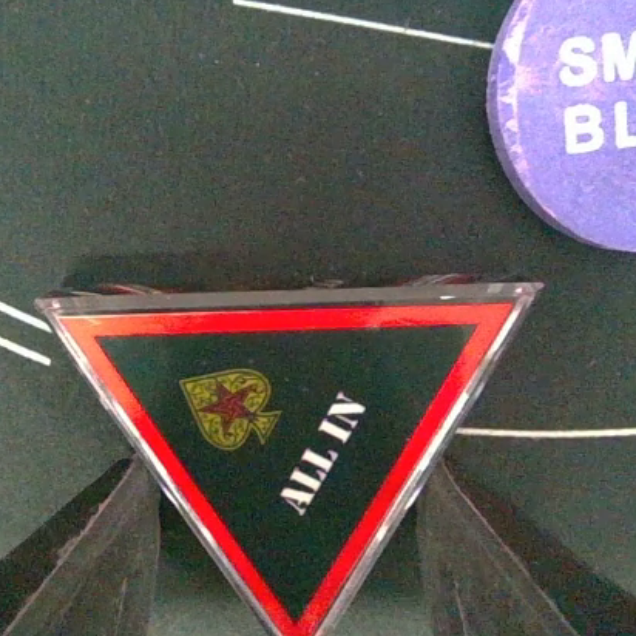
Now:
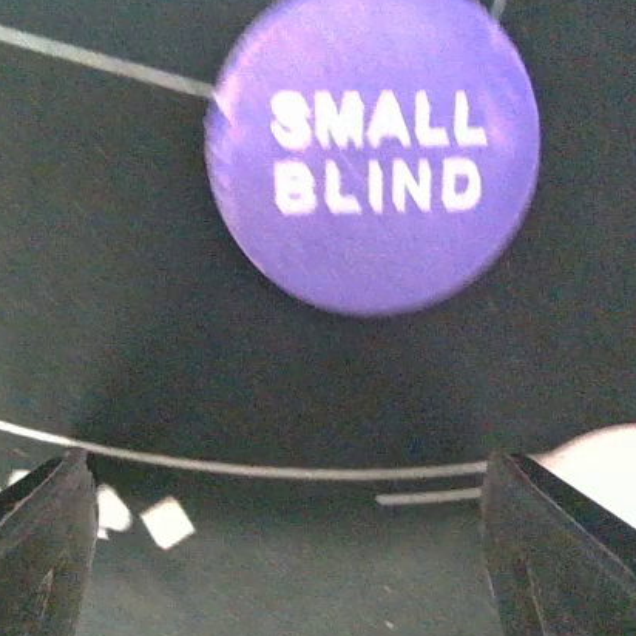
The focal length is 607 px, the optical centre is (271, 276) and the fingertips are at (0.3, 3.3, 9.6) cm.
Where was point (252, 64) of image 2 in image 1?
[539, 13]
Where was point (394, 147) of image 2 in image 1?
out of view
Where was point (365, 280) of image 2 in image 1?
out of view
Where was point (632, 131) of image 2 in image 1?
out of view
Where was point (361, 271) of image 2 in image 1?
out of view
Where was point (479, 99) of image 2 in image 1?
out of view
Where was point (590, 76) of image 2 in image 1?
out of view
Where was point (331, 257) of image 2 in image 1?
[620, 194]
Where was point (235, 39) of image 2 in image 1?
out of view
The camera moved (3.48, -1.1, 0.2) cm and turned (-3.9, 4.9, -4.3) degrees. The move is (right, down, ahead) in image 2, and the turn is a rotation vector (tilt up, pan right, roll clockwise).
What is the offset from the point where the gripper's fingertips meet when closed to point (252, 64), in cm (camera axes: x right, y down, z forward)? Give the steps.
Match in image 1: (539, 13)
Lens distortion: small
Without the rotation = (539, 13) rotated by (3.9, -4.9, 4.3) degrees = (506, -8)
Parallax in x = 506 − 252 = 254 px
Pixels from centre = 506 − 271 = 235 px
Depth = (focal length × move right − pixels from centre × move ahead) / parallax = (607 × 3.48 − 235 × 0.2) / 254 = (2112.36 − 47) / 254 = 2065.36 / 254 = 8.1 cm
Right of the camera = (x − centre x) × depth / focal length = (252 − 271) × 8.1 / 607 = -0.3 cm
Down from the camera = (y − centre y) × depth / focal length = (64 − 276) × 8.1 / 607 = -2.8 cm
Offset = (right, down, depth) − fingertips = (-0.3, -2.8, 8.1) − (0.3, 3.3, 9.6) = (-0.6, -6.1, -1.5) cm
Between the fingers? no
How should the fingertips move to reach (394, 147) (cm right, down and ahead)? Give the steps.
Match in image 1: out of view, so can't triangulate
Depth ≈ 8.3 cm
Right of the camera = (x − centre x) × depth / focal length = (394 − 271) × 8.3 / 607 = 1.7 cm
Down from the camera = (y − centre y) × depth / focal length = (147 − 276) × 8.3 / 607 = -1.8 cm
Offset = (right, down, depth) − fingertips = (1.7, -1.8, 8.3) − (0.3, 3.3, 9.6) = (1.4, -5.1, -1.3) cm
Between the fingers? no
